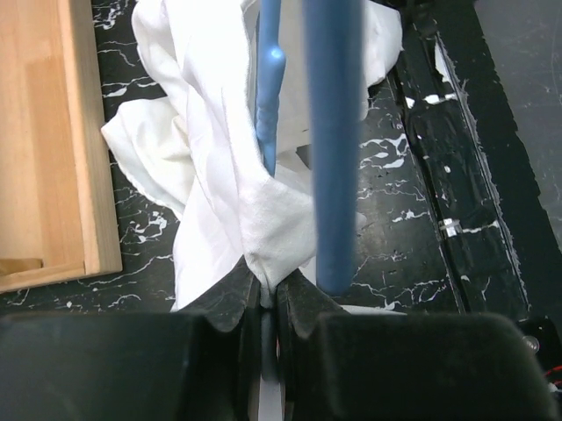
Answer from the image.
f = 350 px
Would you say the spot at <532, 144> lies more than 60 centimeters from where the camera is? no
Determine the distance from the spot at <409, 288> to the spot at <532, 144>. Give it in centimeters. Roughly 22.9 centimeters in a straight line.
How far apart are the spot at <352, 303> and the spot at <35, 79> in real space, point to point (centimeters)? About 49.4 centimeters.
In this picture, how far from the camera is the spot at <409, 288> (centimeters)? That's 39.3 centimeters.
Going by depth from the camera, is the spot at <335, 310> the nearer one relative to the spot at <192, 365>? no
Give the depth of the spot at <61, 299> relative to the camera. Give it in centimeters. 41.1 centimeters, roughly.
